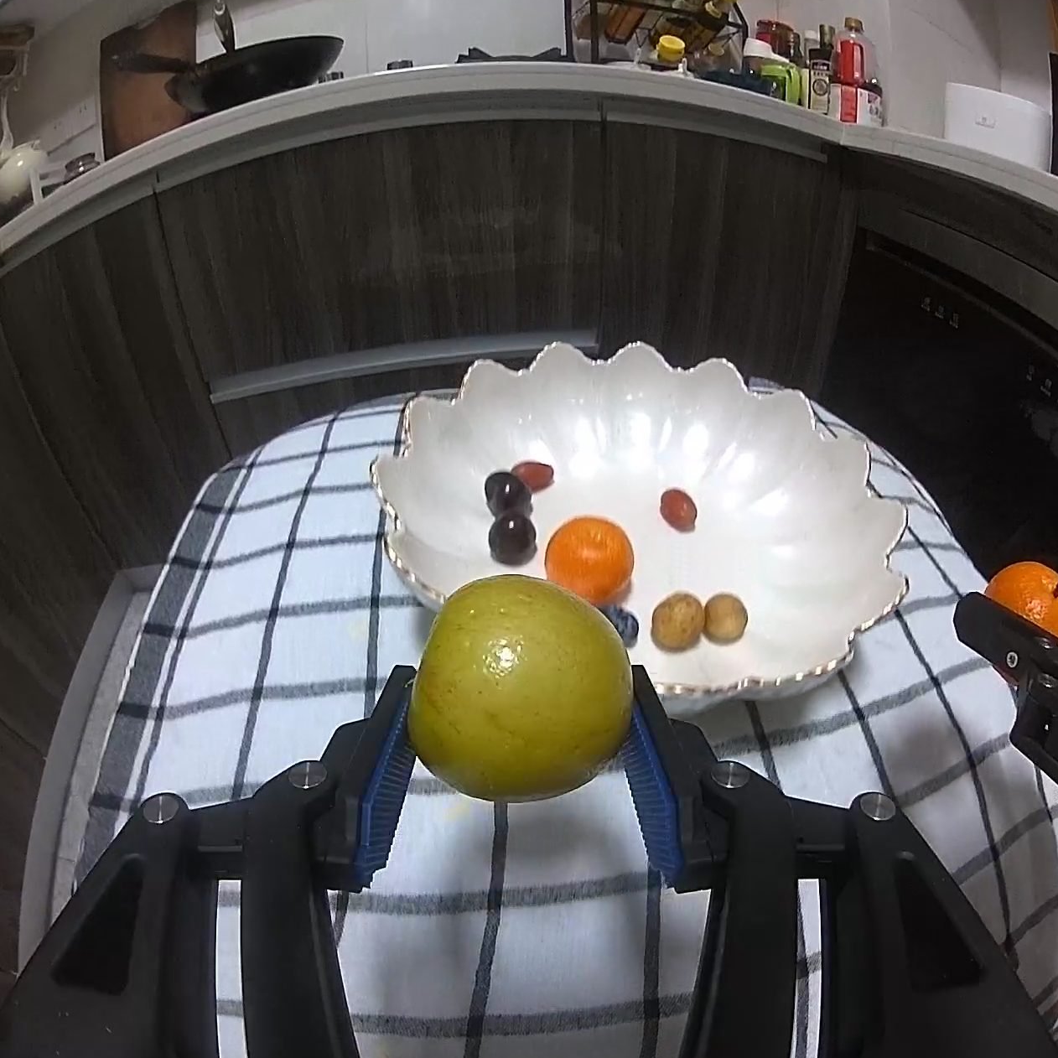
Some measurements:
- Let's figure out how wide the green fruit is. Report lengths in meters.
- approx. 0.041 metres
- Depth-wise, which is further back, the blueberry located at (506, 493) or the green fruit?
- the blueberry
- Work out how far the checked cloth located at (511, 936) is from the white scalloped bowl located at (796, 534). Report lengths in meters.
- approx. 0.265 metres
